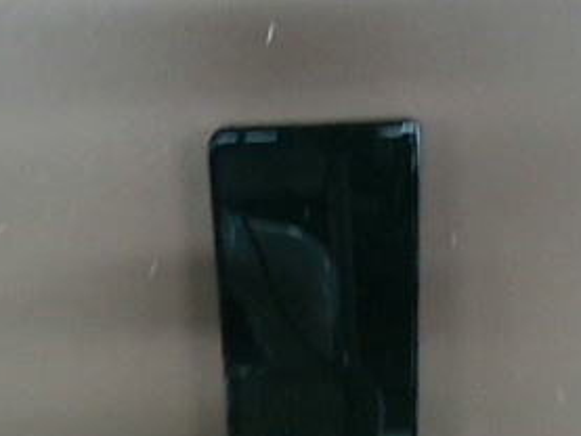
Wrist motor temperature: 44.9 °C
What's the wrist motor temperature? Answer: 44.9 °C
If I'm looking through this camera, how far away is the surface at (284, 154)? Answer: 268 mm.
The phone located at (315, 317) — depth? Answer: 285 mm.
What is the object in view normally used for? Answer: It's normally used for making calls, sending messages and running apps.
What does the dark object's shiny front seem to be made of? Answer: Glass or glossy plastic
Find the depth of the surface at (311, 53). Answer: 266 mm.
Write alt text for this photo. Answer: A dark, glossy smartphone lies on a plain brownish-grey surface, with faint reflections on its front.
